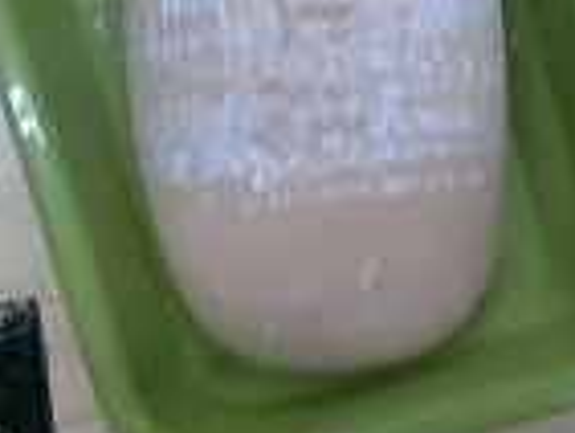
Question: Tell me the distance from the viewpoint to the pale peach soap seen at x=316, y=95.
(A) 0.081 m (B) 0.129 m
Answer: (B) 0.129 m

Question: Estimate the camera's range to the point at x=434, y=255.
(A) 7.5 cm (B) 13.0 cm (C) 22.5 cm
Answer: (B) 13.0 cm

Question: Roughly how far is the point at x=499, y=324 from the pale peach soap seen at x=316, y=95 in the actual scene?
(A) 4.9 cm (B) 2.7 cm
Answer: (A) 4.9 cm

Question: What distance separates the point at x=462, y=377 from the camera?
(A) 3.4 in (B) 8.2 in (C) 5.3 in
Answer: (C) 5.3 in

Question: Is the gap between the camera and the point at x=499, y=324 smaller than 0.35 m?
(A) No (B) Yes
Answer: (B) Yes

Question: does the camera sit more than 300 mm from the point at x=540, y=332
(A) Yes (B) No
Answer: (B) No

